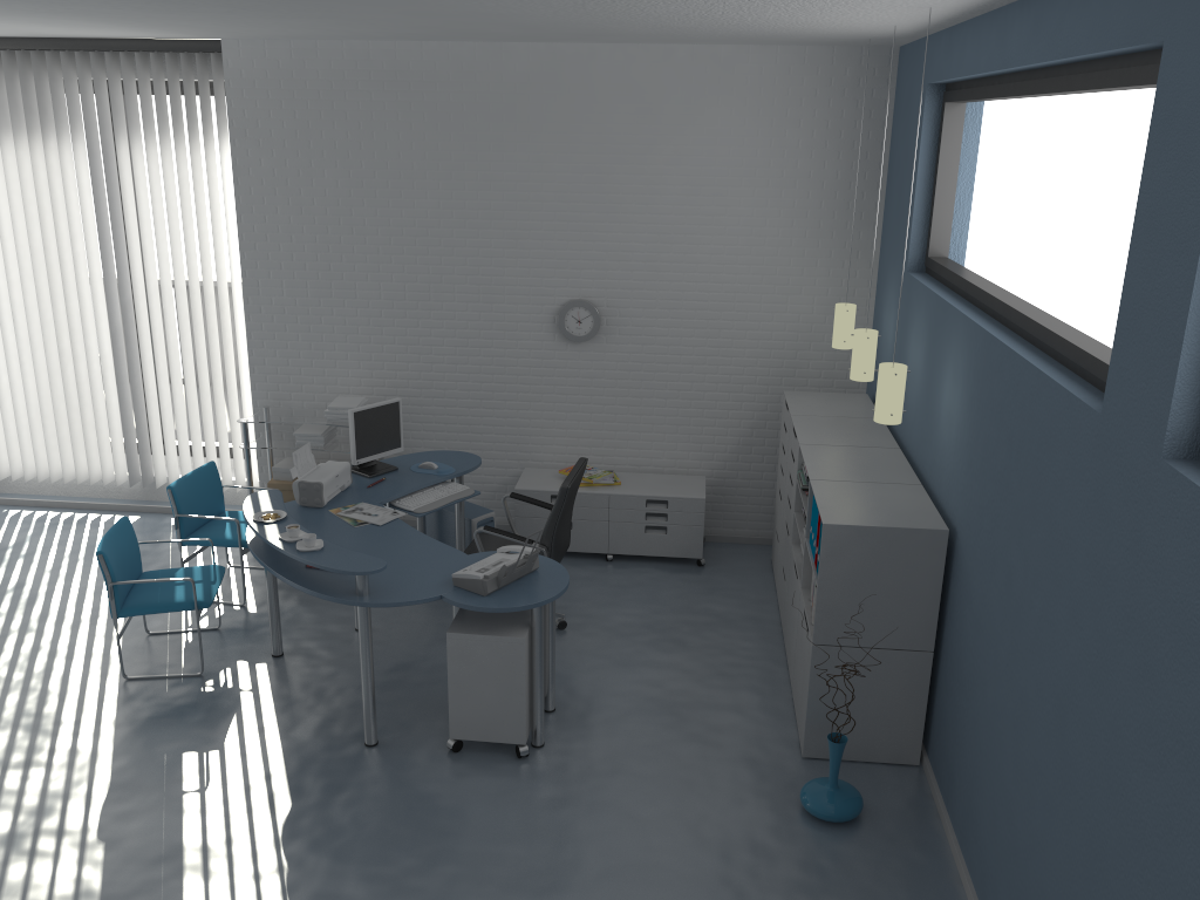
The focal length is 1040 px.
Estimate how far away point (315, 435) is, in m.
6.959
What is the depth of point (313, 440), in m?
6.975
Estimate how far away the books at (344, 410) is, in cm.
689.0
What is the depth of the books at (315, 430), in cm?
695.3
